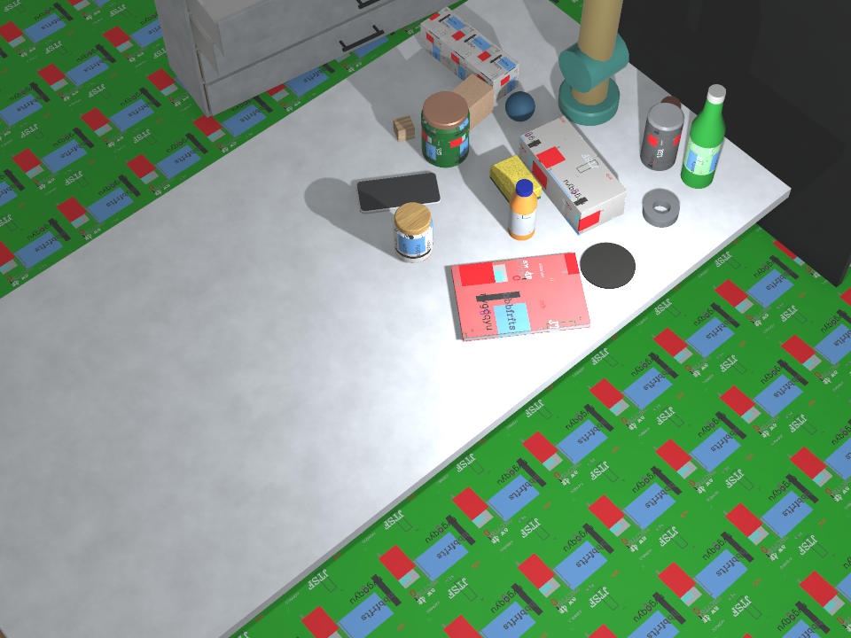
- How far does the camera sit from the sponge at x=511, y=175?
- 257 centimeters.
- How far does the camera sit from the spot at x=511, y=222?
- 250 centimeters.
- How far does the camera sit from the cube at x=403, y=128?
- 263 centimeters.
